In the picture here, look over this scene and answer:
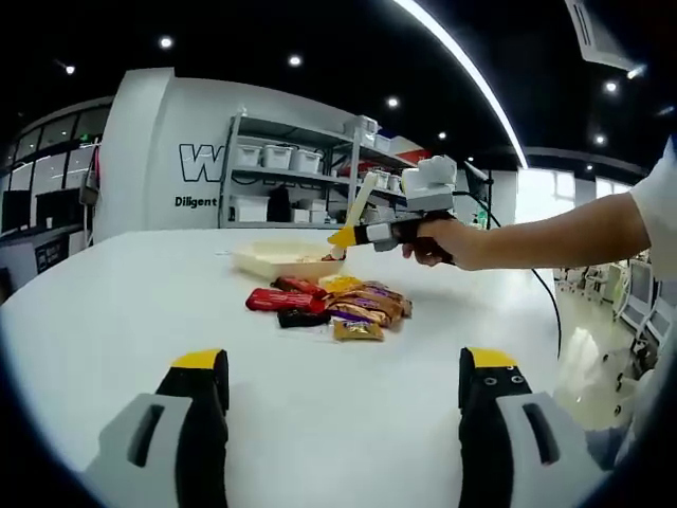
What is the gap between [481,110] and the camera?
8.580ft

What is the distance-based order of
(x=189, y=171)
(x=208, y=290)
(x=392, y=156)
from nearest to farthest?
(x=208, y=290)
(x=189, y=171)
(x=392, y=156)

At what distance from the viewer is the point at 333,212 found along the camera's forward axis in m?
3.103

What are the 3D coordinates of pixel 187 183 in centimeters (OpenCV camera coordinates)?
(-177.9, -80.5, 202.0)

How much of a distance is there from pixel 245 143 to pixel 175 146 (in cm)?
90.0

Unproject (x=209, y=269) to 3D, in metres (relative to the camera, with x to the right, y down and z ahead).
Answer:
(-0.232, 0.027, 0.341)

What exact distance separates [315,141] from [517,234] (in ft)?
9.492

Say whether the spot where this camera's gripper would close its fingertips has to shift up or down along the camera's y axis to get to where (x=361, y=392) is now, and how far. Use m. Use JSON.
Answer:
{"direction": "down", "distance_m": 0.037}

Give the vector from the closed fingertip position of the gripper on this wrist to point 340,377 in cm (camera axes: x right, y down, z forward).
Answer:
(0.1, 3.4, 1.2)

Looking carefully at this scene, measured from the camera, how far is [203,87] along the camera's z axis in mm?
1767

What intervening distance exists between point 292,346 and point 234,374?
0.056 m

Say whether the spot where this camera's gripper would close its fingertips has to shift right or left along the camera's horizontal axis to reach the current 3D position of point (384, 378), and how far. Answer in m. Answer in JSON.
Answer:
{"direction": "right", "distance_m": 0.032}

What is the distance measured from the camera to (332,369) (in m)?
0.144

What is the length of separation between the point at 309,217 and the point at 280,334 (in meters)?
2.649

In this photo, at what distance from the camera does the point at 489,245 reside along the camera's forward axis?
0.801 feet

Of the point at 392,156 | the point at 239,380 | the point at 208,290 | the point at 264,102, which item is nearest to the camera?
the point at 239,380

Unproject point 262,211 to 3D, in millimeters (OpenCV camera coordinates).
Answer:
(-862, -460, 2273)

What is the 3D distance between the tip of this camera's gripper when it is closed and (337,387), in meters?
0.036

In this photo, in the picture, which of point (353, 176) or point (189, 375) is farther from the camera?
point (353, 176)

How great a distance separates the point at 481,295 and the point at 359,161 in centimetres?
335.6

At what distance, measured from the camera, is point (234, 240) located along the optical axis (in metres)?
0.675

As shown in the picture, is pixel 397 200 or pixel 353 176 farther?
pixel 397 200

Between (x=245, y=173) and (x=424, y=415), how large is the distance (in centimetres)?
252.9

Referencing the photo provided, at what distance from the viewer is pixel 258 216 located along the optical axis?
2.228 meters

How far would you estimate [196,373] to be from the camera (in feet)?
0.236

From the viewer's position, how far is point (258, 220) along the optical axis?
222.5 centimetres

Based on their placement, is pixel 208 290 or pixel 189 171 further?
pixel 189 171
